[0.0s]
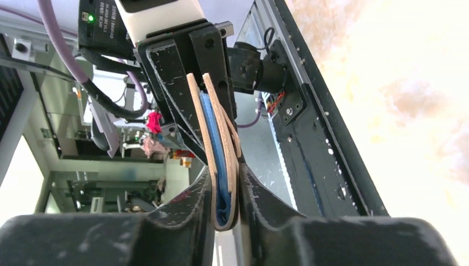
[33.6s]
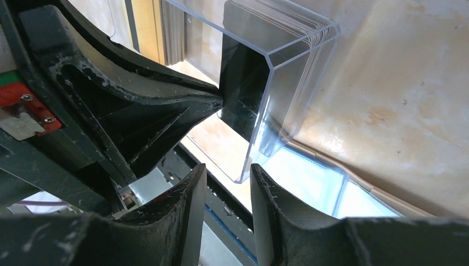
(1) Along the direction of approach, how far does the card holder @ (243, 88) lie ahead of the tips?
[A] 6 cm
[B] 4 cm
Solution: B
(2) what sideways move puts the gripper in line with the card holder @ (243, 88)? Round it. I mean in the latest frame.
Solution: right: 1 cm
